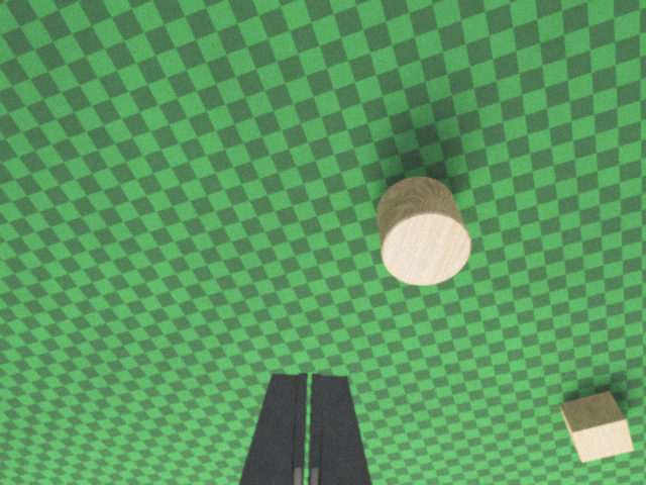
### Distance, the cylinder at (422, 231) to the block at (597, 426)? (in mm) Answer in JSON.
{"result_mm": 215}

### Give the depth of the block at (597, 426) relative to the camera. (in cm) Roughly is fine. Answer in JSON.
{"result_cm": 34}

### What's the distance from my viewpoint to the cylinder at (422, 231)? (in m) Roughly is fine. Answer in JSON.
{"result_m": 0.24}

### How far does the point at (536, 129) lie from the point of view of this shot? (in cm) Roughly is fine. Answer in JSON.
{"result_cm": 25}

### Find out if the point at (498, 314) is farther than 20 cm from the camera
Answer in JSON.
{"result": true}

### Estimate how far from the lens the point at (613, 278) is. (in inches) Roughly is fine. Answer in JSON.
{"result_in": 12}

